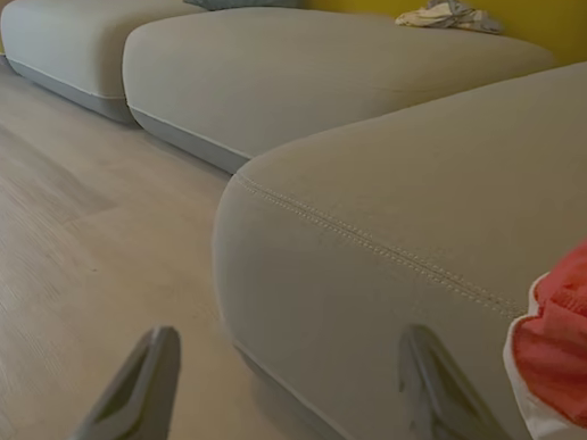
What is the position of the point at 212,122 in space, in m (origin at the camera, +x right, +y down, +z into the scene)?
(-0.200, -0.238, 1.408)

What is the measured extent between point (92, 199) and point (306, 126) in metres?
0.610

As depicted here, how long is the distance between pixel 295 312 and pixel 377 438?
0.498ft

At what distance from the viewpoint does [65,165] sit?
1.620 metres

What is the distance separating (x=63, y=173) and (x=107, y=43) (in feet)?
1.479

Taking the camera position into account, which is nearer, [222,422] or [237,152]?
[222,422]

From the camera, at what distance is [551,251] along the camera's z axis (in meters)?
0.427

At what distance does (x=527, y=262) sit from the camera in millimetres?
424

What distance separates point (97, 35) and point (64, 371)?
1.235 m

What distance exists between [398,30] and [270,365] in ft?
2.947

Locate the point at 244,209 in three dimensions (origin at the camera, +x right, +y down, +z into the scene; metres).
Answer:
(-0.056, -0.011, 0.633)

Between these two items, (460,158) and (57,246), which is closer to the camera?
(460,158)

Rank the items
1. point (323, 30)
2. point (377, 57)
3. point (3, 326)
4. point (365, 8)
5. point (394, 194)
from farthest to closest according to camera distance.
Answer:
point (365, 8) > point (323, 30) > point (377, 57) > point (3, 326) > point (394, 194)

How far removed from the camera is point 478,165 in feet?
1.810

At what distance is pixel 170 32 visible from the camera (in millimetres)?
1540

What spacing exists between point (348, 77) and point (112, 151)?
928 mm

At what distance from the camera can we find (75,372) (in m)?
0.845

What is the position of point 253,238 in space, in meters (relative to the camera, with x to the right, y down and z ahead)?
(-0.045, 0.021, 0.619)

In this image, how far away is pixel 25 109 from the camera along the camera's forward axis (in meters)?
2.132

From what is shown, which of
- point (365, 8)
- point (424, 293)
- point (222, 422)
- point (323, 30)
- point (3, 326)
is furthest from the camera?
point (365, 8)

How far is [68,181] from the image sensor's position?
60.10 inches

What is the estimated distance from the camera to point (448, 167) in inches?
21.78

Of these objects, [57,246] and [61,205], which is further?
[61,205]
